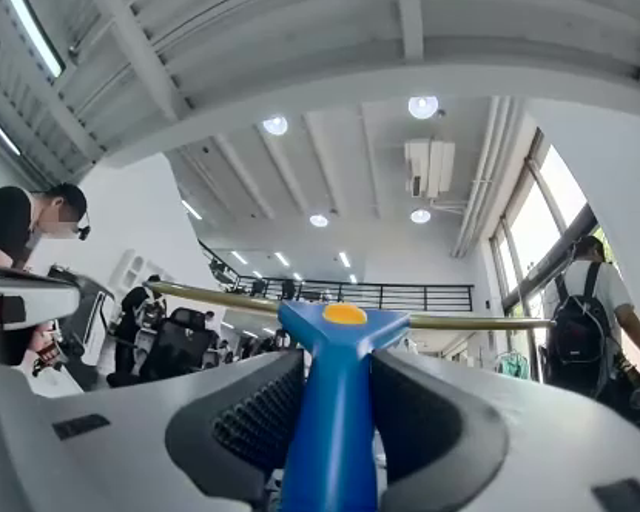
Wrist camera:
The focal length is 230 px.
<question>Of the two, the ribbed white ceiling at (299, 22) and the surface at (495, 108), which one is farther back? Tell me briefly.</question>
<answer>My answer is the surface at (495, 108).</answer>
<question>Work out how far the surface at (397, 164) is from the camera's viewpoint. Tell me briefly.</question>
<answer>The camera is 5.78 metres from the surface at (397, 164).</answer>
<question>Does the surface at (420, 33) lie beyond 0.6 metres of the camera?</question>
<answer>Yes</answer>
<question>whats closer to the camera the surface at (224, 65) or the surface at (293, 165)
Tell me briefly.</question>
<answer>The surface at (224, 65) is nearer the lens.</answer>
